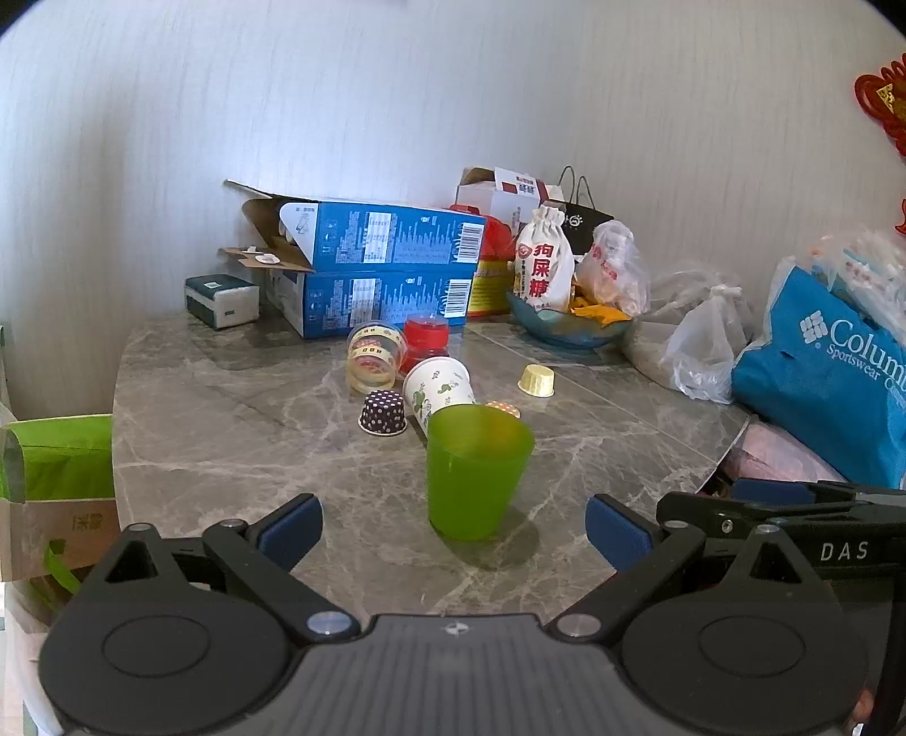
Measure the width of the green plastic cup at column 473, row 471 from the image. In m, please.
It measures about 0.066 m.
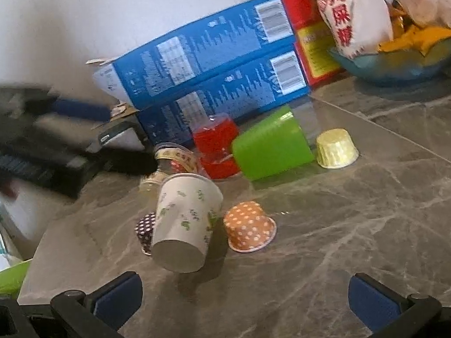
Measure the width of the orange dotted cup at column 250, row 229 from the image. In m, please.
It measures about 0.047 m.
